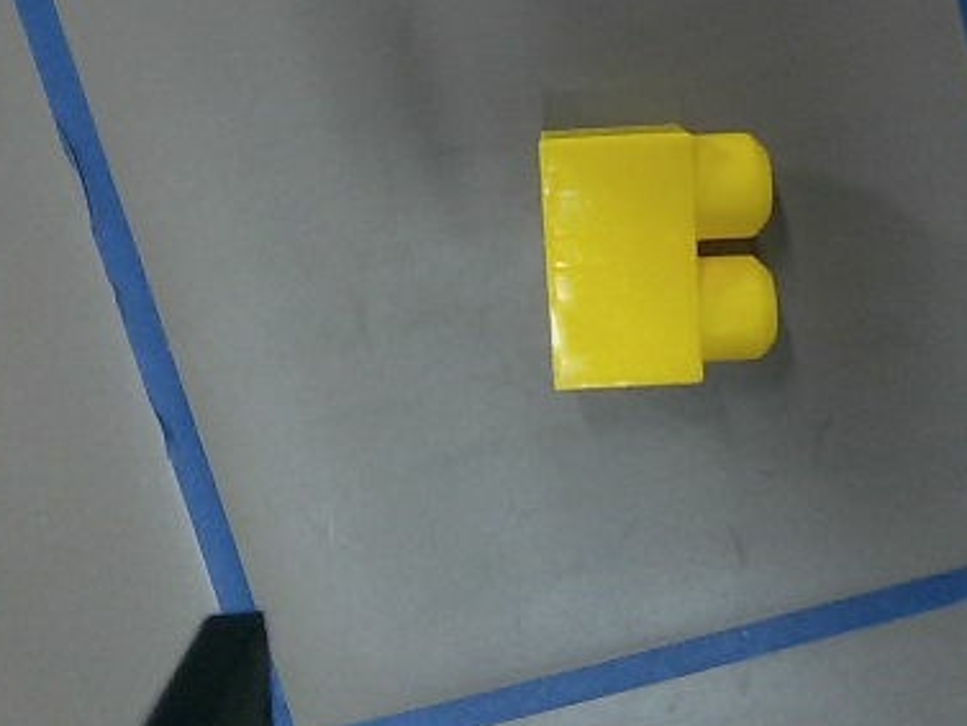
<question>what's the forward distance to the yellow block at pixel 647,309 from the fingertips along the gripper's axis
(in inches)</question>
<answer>approximately 5.4 in</answer>
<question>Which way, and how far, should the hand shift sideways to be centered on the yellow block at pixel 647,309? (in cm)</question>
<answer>right 1.1 cm</answer>
